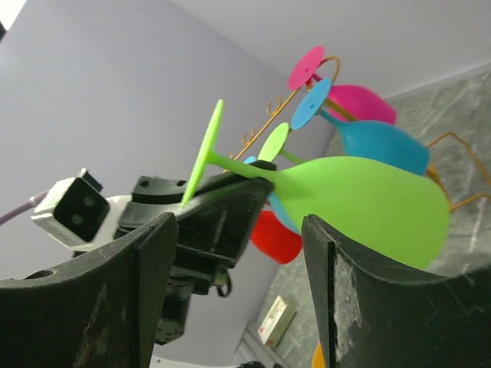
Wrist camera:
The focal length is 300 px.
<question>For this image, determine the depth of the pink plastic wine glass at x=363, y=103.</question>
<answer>about 17.9 inches</answer>
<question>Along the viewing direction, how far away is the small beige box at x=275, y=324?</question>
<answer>about 28.6 inches</answer>
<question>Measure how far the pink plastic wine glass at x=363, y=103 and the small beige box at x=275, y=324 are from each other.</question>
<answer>about 21.6 inches</answer>
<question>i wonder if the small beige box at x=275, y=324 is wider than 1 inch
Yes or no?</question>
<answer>yes</answer>
